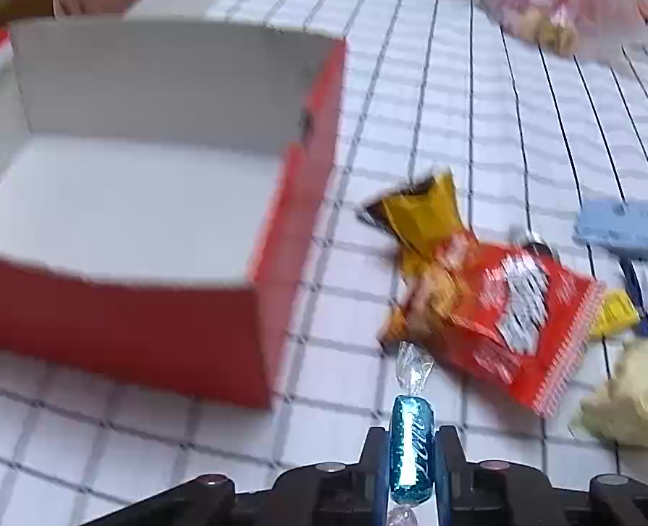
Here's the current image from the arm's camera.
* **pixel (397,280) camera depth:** 13.4 inches
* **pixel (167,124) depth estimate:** 15.9 inches
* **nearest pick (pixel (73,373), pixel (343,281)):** pixel (73,373)
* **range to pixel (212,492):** 3.7 inches
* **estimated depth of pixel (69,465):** 9.8 inches
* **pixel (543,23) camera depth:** 22.6 inches
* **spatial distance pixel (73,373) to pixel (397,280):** 8.1 inches
